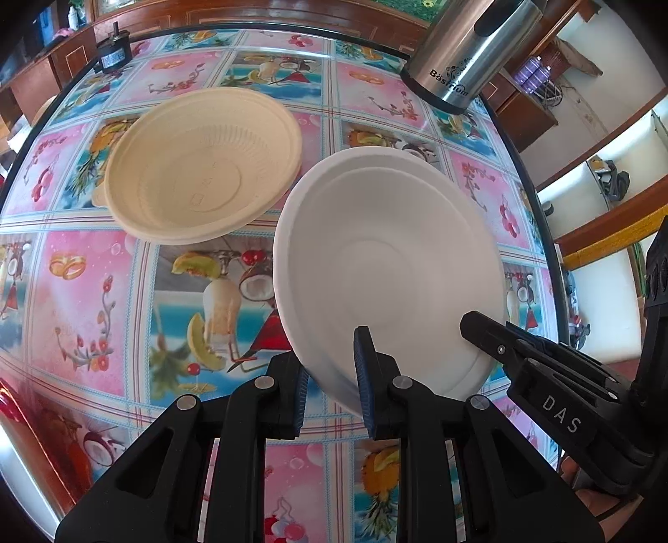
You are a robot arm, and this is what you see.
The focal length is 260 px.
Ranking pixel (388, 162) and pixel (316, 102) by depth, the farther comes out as pixel (316, 102).
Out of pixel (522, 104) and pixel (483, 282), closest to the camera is pixel (483, 282).
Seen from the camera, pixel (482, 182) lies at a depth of 28 centimetres.
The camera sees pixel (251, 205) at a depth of 13 centimetres.
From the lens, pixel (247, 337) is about 16 centimetres away.
